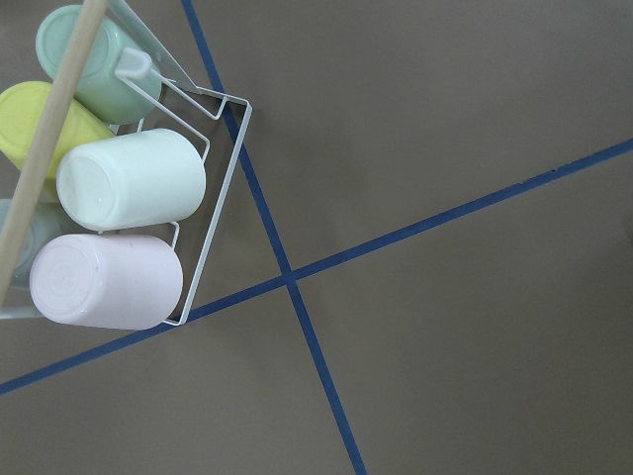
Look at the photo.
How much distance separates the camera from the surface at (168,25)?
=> 47.3 cm
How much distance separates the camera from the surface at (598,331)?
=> 40.8 cm
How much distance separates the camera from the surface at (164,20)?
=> 47.4 cm
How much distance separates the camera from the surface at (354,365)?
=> 42.5 cm
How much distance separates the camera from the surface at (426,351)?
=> 42.0 cm
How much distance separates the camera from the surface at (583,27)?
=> 43.2 cm
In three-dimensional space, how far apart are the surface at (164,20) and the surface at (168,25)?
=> 0.7 cm
